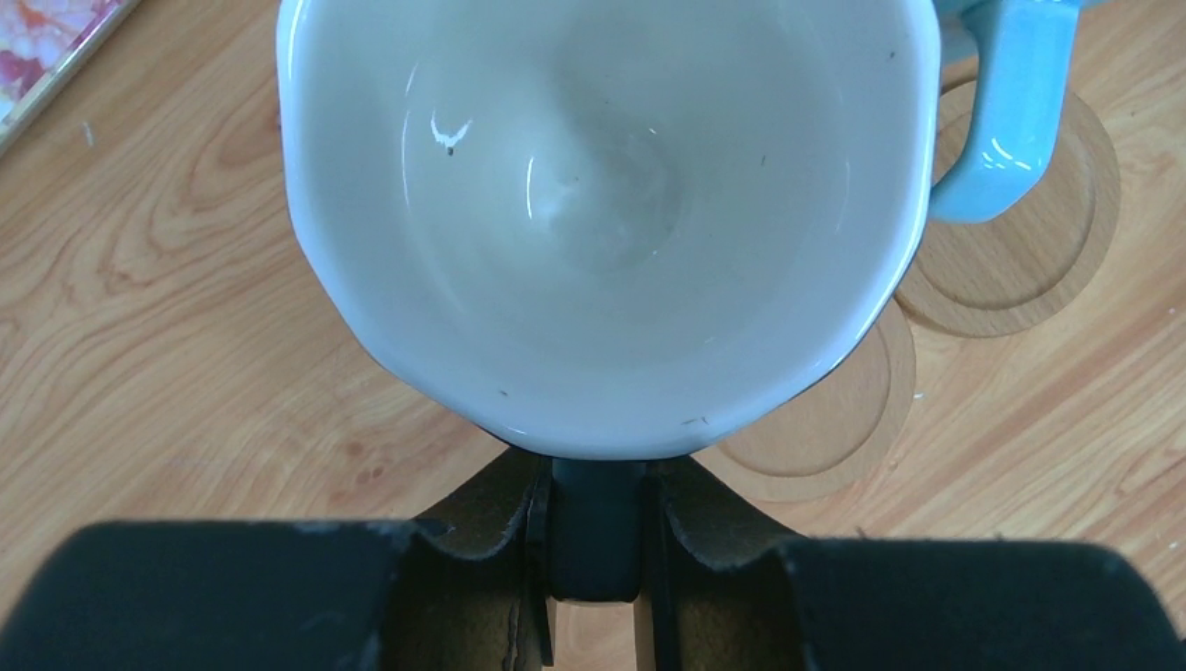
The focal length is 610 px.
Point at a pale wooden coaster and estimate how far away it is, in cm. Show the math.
Location: (1002, 271)
Opposite edges: (932, 325), (1115, 154)
Size in the image = √((1115 − 932)² + (325 − 154)²) = 250 px
Real size ≈ 8.6 cm
Distance = focal length × real size ÷ size in the image = 610 × 8.6 ÷ 250 = 21.0 cm
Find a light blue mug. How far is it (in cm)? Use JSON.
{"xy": [1018, 31], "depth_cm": 9.9}
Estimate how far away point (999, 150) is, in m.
0.102
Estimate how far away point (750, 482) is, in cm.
22.0
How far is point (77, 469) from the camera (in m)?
0.203
